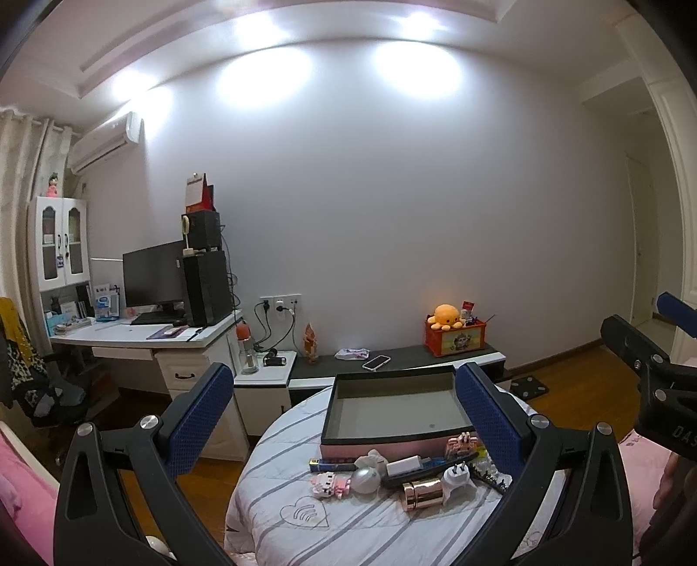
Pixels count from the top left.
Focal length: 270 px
**Question:** What depth would a depth sensor at the camera report for point column 168, row 89 (m)?
**Answer:** It's about 1.27 meters away.

**Question:** From this vantage point, how far off is point column 269, row 96 (m)?
**Answer:** Looks like 1.32 meters.

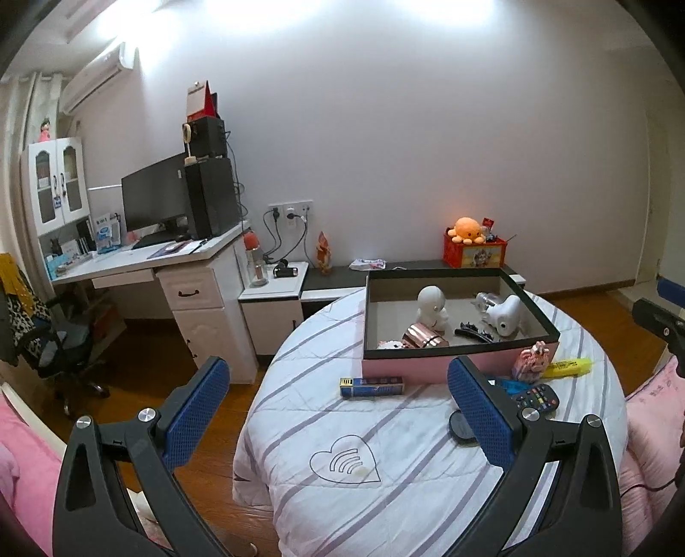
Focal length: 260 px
**Question:** What depth would a depth sensor at the camera report for point column 451, row 233 (m)?
**Answer:** It's about 1.27 meters away.

**Question:** From this vantage point, how far off is point column 168, row 331 (m)?
**Answer:** Looks like 1.73 meters.

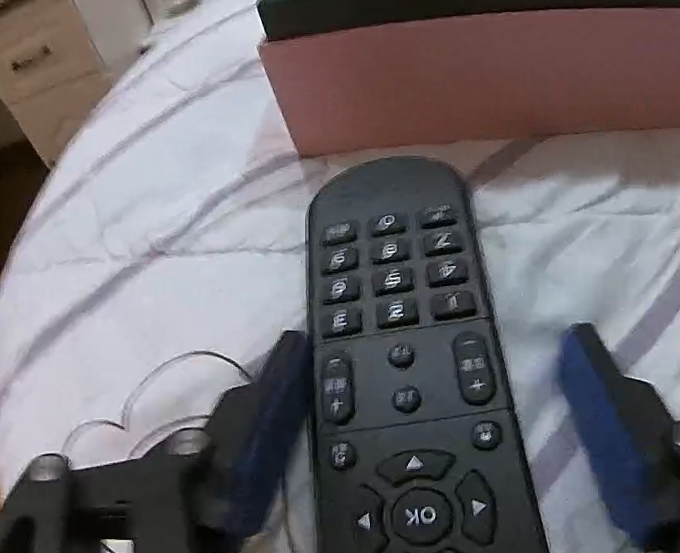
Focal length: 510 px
**Question:** What depth would a depth sensor at the camera report for point column 395, row 209 (m)?
**Answer:** It's about 0.13 meters away.

**Question:** From this vantage point, how far off is point column 491, row 414 (m)?
**Answer:** Looks like 0.10 meters.

